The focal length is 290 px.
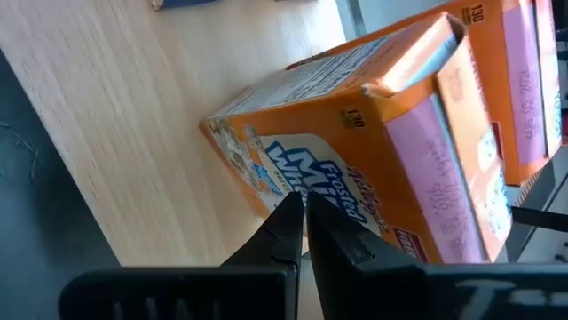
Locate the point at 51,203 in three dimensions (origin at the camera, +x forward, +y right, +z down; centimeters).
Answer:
(16.1, -13.0, 2.5)

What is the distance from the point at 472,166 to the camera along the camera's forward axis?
7.7cm

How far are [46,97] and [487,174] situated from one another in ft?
0.557

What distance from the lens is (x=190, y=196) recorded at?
160 mm

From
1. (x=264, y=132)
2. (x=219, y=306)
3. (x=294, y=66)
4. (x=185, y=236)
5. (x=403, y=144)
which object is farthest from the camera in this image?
(x=294, y=66)

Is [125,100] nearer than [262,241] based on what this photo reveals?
No

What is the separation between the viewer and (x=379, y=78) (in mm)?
64

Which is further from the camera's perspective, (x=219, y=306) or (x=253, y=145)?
(x=253, y=145)

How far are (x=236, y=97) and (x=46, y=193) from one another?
0.389 feet

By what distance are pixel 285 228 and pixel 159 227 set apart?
0.336 ft

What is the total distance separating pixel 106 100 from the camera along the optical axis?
13.6 centimetres

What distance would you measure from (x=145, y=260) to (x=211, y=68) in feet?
0.359

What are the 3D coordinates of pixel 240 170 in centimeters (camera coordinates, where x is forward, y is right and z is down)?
(15.5, -2.3, 0.6)

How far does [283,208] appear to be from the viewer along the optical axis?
3.51 inches

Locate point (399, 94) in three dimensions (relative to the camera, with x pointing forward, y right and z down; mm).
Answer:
(63, 26, -14)

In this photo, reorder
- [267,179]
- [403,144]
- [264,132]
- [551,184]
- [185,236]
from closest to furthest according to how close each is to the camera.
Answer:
[403,144], [264,132], [267,179], [185,236], [551,184]

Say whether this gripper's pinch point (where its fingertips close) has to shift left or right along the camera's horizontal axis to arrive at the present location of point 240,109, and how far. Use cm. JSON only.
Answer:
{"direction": "left", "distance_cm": 2.8}

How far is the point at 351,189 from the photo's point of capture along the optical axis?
0.289 ft

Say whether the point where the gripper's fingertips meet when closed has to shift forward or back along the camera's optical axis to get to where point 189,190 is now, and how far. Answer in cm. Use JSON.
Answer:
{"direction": "forward", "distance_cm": 5.1}

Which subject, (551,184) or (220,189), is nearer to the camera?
(220,189)

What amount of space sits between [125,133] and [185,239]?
0.064m

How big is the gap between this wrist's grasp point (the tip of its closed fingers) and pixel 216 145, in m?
0.073

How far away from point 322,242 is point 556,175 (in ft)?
14.322

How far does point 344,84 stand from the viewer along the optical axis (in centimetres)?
7.3

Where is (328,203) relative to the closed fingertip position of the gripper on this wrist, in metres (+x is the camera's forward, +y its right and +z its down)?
(-0.015, 0.004, -0.004)

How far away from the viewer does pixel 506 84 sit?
0.326 ft

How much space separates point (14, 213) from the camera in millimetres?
152
